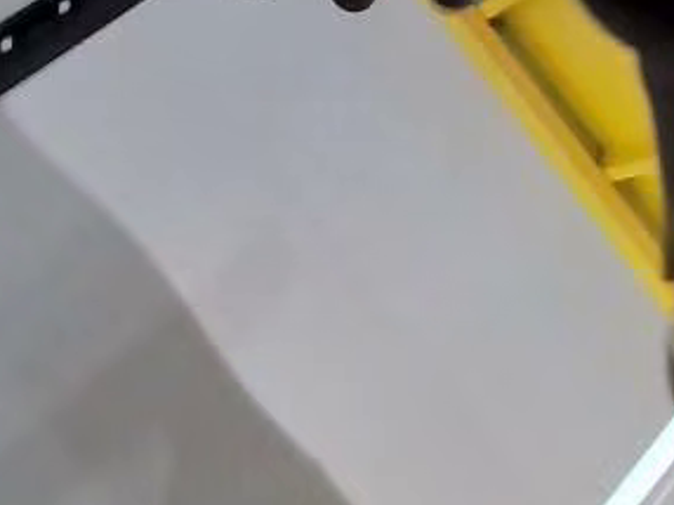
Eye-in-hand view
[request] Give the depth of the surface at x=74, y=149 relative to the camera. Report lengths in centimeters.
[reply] That's 76.7 cm.
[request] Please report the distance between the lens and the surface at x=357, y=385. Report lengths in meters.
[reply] 0.872 m from the camera.
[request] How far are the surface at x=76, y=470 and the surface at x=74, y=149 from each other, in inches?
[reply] That's roughly 13.2 in.
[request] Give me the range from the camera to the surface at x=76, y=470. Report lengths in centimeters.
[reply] Maybe 75.9 cm.
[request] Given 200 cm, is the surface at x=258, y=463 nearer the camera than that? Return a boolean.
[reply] True
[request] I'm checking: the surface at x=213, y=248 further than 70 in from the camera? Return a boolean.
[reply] False
